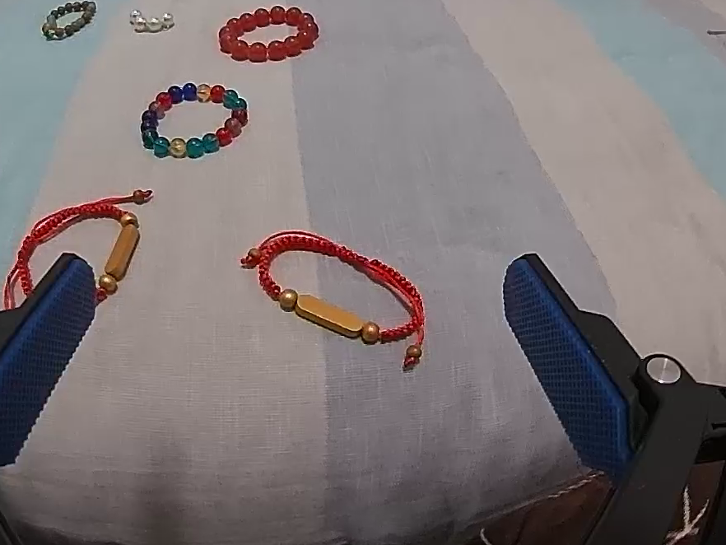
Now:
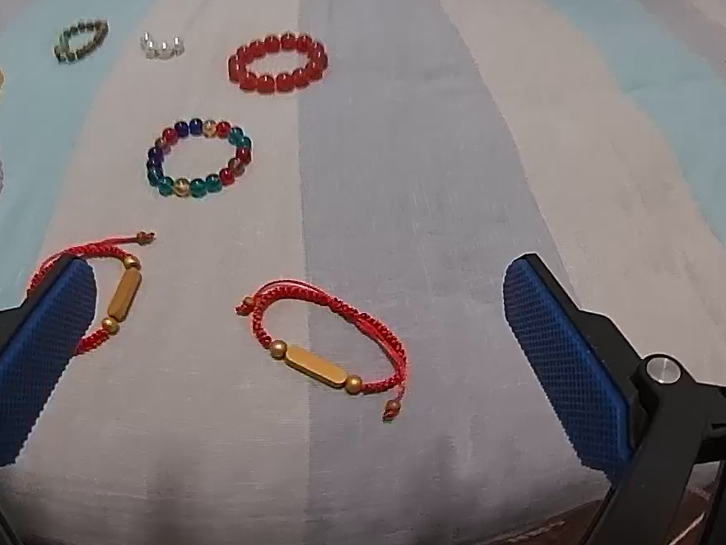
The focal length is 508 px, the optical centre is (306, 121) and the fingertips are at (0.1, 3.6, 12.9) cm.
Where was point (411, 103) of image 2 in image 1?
[404, 69]
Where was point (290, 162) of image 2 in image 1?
[287, 123]
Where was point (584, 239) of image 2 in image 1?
[588, 196]
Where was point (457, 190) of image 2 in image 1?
[457, 149]
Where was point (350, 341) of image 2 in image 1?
[362, 290]
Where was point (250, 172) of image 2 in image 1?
[247, 132]
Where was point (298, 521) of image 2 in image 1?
[316, 490]
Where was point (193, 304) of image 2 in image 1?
[194, 261]
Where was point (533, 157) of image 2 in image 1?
[530, 120]
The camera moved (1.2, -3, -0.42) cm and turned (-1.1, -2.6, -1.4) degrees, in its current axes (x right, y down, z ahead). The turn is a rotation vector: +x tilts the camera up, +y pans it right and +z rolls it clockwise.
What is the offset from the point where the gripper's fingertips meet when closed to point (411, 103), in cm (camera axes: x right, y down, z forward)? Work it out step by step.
Same point in image 1: (404, 69)
Lens distortion: small
Without the rotation = (404, 69) rotated by (1.1, 2.6, 1.4) degrees = (430, 61)
Shift in y = 61 − 103 = -42 px
Pixels from centre = 61 − 121 = -60 px
Depth = (focal length × move down − pixels from centre × move ahead) ÷ shift = (508 × (-3) − (-60) × (-0.42)) ÷ (-42) = (-1524 − 25.2) ÷ (-42) = -1549.2 ÷ (-42) = 36.9 cm
Right of the camera = (x − centre x) × depth ÷ focal length = (411 − 306) × 36.9 ÷ 508 = 7.6 cm
Down from the camera = (y − centre y) × depth ÷ focal length = (103 − 121) × 36.9 ÷ 508 = -1.3 cm
From the fingertips = (right, down, depth) − fingertips = (7.6, -1.3, 36.9) − (0.1, 3.6, 12.9) = (7.5, -4.9, 24.0) cm
Would the fingertips close on that exact spot? no
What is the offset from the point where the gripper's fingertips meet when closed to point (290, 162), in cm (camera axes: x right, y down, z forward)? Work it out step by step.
Same point in image 1: (287, 123)
Lens distortion: small
Without the rotation = (287, 123) rotated by (1.1, 2.6, 1.4) degrees = (310, 113)
Shift in y = 113 − 162 = -49 px
Pixels from centre = 113 − 121 = -8 px
Depth = (focal length × move down − pixels from centre × move ahead) ÷ shift = (508 × (-3) − (-8) × (-0.42)) ÷ (-49) = (-1524 − 3.36) ÷ (-49) = -1527.36 ÷ (-49) = 31.2 cm
Right of the camera = (x − centre x) × depth ÷ focal length = (290 − 306) × 31.2 ÷ 508 = -1.0 cm
Down from the camera = (y − centre y) × depth ÷ focal length = (162 − 121) × 31.2 ÷ 508 = 2.5 cm
From the fingertips = (right, down, depth) − fingertips = (-1.0, 2.5, 31.2) − (0.1, 3.6, 12.9) = (-1.1, -1.1, 18.3) cm
Would the fingertips close on that exact spot? no
